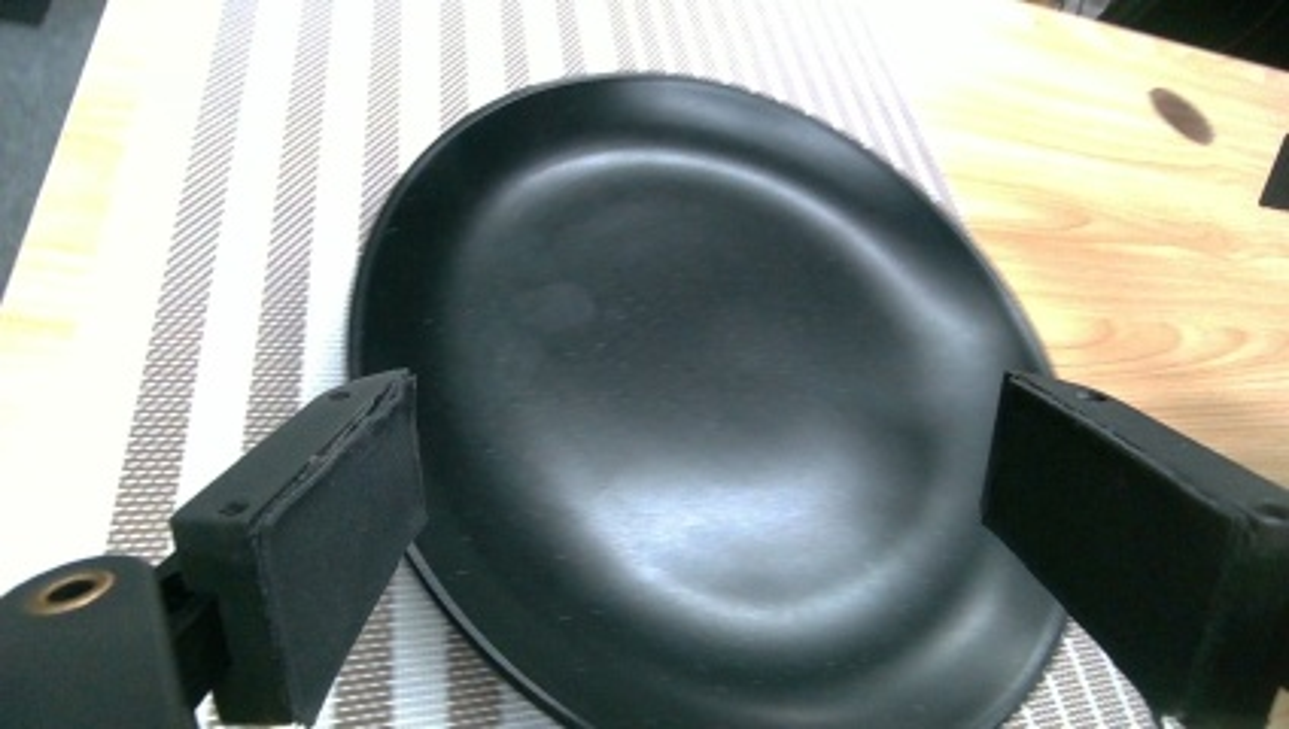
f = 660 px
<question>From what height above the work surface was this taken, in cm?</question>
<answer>Roughly 16.4 cm</answer>
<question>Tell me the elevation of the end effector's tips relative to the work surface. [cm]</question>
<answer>Roughly 7.0 cm</answer>
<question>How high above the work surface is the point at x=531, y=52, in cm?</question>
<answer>Roughly 0.0 cm</answer>
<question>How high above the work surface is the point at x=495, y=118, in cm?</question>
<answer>Roughly 2.6 cm</answer>
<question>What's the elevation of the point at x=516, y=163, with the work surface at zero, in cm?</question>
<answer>Roughly 1.6 cm</answer>
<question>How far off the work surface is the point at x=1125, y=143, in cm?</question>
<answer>Roughly 0.0 cm</answer>
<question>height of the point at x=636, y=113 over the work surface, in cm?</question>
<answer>Roughly 2.1 cm</answer>
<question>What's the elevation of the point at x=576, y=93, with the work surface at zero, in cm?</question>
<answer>Roughly 2.7 cm</answer>
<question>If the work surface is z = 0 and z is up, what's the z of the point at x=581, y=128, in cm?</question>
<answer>Roughly 1.9 cm</answer>
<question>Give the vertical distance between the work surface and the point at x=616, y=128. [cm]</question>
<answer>Roughly 1.8 cm</answer>
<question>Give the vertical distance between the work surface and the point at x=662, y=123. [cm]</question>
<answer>Roughly 1.9 cm</answer>
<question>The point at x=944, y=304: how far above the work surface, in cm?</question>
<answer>Roughly 1.6 cm</answer>
